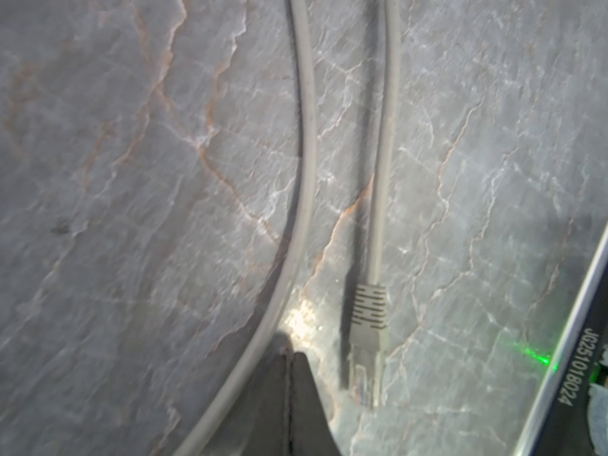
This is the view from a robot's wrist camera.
Q1. Could you estimate how far the grey network plug at pixel (368,347) is from the camera? Roughly is fine.
A1. It's about 10 centimetres away.

Q2. What's the depth to the tabletop at pixel (73,198)? Roughly is fine.
A2. Maybe 8 centimetres.

Q3. How far away from the viewer does point (181,345) sit? Roughly is fine.
A3. Estimated at 9 centimetres.

Q4. Point (282,281) vs point (439,135): is the first one nearer the camera?
A4. Yes

Q5. What depth would a depth sensor at the camera report for point (522,77)? Roughly is fine.
A5. The camera is 15 centimetres from point (522,77).

Q6. Which is nearer to us in this shot, point (560,218) or point (128,267)?
A6. Point (128,267) is the nearer one.

Q7. Point (571,100) — depth? Roughly is fine.
A7. It's roughly 17 centimetres from the lens.

